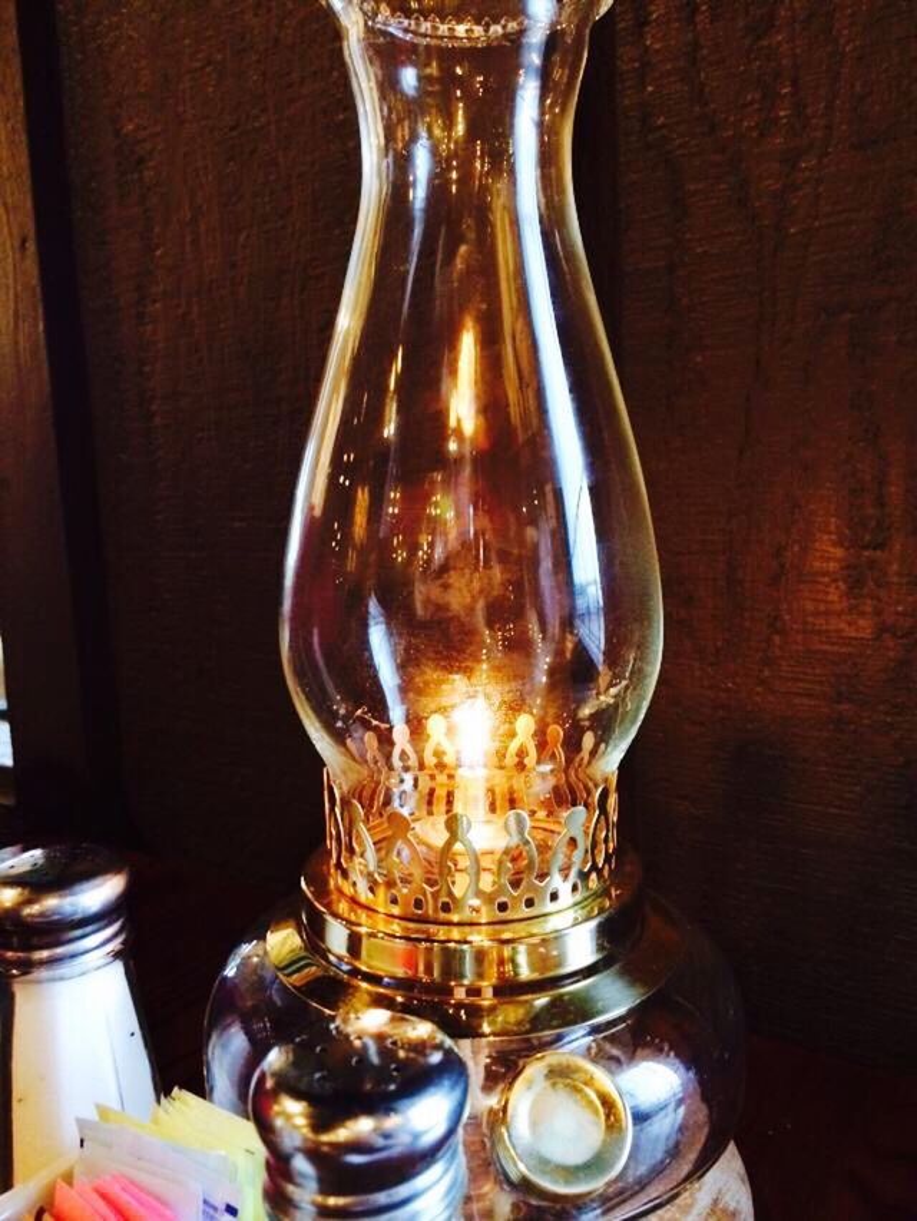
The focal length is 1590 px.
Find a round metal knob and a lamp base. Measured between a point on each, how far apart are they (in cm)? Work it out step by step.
Round metal knob: at (562, 1127), depth ≈ 38.5 cm
Lamp base: at (532, 1064), depth ≈ 38.6 cm
Offset across the image ≈ 1.7 cm
Depth offset = 38.6 - 38.5 = 0.1 cm
Distance = √(offset across the image² + depth offset²) = √(1.7² + 0.1²) = 1.7 cm
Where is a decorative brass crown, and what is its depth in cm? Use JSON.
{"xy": [460, 850], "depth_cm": 42.4}
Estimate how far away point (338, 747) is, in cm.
44.8
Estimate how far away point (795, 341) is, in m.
0.508
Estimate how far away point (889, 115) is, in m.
0.482
